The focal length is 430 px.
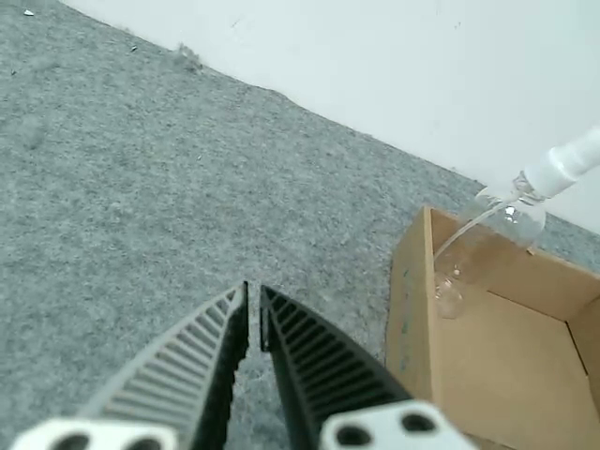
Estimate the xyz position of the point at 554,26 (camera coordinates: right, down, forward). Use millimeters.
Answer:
(206, -154, 332)

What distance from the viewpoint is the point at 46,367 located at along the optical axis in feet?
0.68

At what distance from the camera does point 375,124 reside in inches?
17.14

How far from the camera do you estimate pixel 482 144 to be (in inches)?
16.39

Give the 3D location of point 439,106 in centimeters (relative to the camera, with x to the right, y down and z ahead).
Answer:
(14.1, -11.2, 40.6)

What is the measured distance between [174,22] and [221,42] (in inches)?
1.85

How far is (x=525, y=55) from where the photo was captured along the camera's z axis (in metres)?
0.35

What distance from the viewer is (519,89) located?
0.37m

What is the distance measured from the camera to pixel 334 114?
44.0 cm

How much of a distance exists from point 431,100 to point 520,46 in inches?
3.28

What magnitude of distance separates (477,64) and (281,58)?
0.18 meters

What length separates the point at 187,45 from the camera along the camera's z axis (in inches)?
16.41

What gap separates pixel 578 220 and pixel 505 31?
0.21 metres

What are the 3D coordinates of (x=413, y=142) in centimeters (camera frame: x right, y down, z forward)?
(12.6, -8.3, 43.7)

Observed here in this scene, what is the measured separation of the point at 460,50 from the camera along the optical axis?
14.43 inches

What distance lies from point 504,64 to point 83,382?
385mm

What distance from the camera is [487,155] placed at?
16.57 inches
